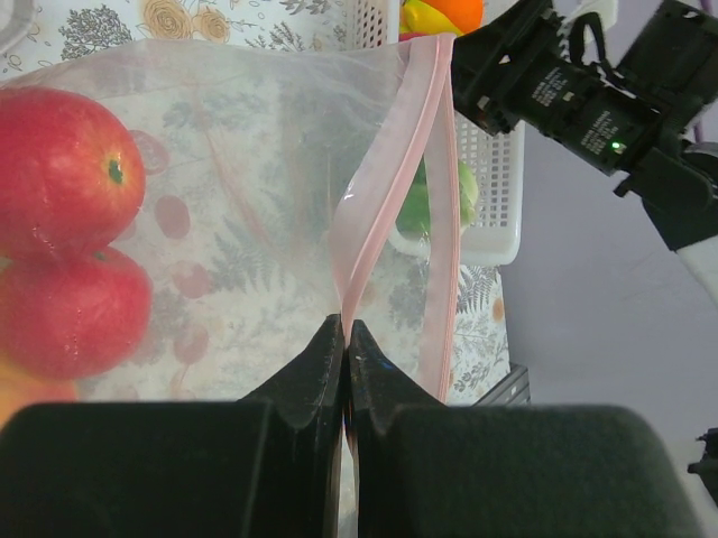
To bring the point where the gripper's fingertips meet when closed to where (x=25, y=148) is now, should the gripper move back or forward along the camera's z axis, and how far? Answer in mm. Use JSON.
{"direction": "forward", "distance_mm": 52}

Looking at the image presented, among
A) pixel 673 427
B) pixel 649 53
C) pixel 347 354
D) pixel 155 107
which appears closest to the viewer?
pixel 347 354

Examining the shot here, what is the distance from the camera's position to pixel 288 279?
1.444 ft

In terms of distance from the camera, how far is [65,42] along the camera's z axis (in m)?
0.302

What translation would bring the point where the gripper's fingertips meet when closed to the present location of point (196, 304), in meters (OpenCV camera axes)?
(-0.129, 0.008, 0.224)

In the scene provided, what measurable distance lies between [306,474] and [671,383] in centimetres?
80.0

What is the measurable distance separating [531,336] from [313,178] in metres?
0.543

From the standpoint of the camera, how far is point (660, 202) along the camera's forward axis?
31.3 cm

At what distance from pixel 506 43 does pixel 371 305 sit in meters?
0.302

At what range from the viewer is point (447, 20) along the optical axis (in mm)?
468

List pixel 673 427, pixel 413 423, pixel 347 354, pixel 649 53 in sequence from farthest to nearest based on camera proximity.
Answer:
1. pixel 673 427
2. pixel 649 53
3. pixel 347 354
4. pixel 413 423

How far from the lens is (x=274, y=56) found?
0.423 meters

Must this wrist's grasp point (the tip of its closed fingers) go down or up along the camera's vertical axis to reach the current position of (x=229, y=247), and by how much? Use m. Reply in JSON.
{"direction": "up", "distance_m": 0.041}

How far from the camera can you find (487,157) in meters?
0.589

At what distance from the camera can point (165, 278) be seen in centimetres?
35.4

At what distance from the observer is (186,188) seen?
1.198 ft

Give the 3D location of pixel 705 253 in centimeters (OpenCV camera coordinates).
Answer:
(25.6, -1.4, 31.4)

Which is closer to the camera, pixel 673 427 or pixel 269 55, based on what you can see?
pixel 269 55

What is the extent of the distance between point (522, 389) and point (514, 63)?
0.636m

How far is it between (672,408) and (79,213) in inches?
32.07

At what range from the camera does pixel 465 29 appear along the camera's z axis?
0.484 meters

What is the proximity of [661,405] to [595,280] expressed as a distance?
218 millimetres

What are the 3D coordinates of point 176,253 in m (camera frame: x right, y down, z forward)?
(-0.143, -0.016, 0.361)

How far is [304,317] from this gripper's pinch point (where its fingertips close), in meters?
0.310

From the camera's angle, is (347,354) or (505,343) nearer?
(347,354)

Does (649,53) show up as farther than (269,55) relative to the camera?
No

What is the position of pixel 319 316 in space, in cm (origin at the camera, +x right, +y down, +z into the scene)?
(-3.3, 4.6, 46.9)
